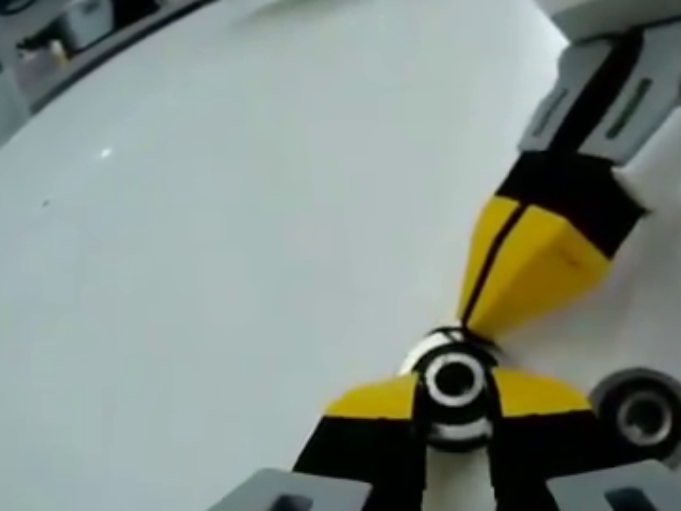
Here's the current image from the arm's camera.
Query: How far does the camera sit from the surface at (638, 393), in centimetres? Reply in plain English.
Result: The surface at (638, 393) sits 9.7 centimetres from the camera.
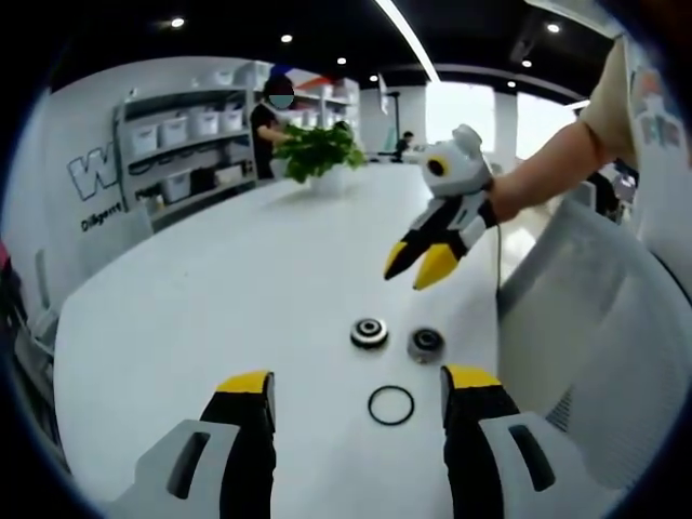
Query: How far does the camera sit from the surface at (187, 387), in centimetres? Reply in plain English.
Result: The surface at (187, 387) sits 19.4 centimetres from the camera.
